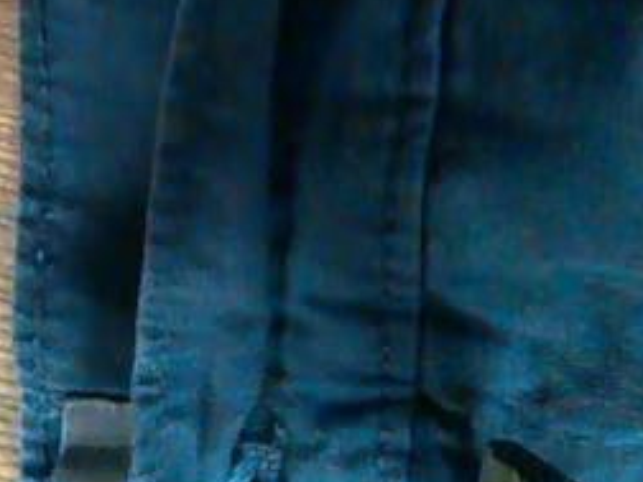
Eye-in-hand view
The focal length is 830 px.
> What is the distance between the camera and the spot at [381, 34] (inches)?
3.7 in
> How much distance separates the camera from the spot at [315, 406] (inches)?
4.3 in
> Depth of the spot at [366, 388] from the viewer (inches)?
4.3 in
